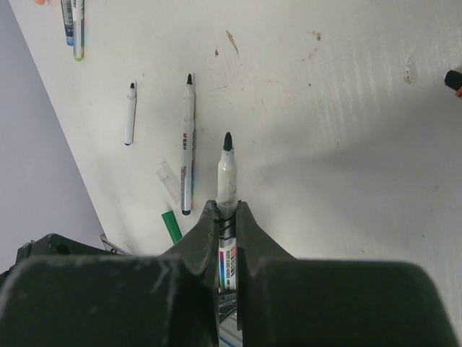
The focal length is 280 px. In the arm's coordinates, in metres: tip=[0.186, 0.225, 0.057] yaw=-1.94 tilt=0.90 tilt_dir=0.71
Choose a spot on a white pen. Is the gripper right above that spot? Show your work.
White pen: pixel (132, 94)
Going straight down, the gripper lands at: (279, 182)
Error right in the picture ≈ -0.184 m
Error up in the picture ≈ 0.023 m
Picture right, in the arm's axes = (cos(yaw), sin(yaw)) = (cos(-1.94), sin(-1.94)) = (-0.361, -0.933)
Picture up, in the arm's axes = (-sin(yaw), cos(yaw)) = (0.933, -0.361)
Move = error right × picture right + error up × picture up = -0.184 × (-0.361, -0.933) + 0.023 × (0.933, -0.361) = (0.088, 0.163) m
Target = tip + move = (0.186, 0.225) + (0.088, 0.163) = (0.274, 0.388) m
Distance to move = √(0.088² + 0.163²) = 0.185 m
Lined up (within 0.02 m)? 0.185 ≥ 0.02, so no
